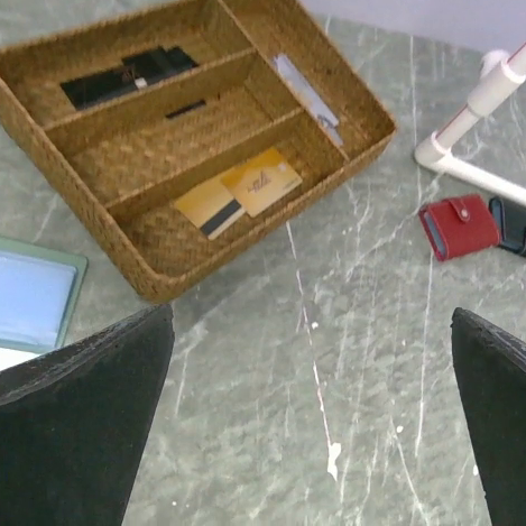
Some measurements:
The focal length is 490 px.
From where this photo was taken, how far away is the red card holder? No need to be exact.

around 629 millimetres

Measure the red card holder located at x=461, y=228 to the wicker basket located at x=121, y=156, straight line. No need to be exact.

around 412 millimetres

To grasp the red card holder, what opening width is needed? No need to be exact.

around 75 millimetres

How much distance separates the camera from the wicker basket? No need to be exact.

around 484 millimetres

